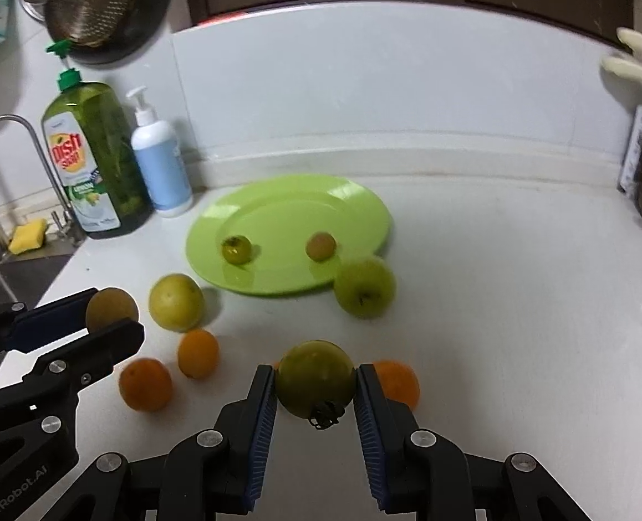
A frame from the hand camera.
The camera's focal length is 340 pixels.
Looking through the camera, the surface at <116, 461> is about 60 mm away.
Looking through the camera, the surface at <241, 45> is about 377 mm away.
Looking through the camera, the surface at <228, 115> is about 443 mm away.
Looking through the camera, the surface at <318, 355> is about 110 mm away.
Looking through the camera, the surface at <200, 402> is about 225 mm away.
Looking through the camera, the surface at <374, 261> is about 260 mm away.
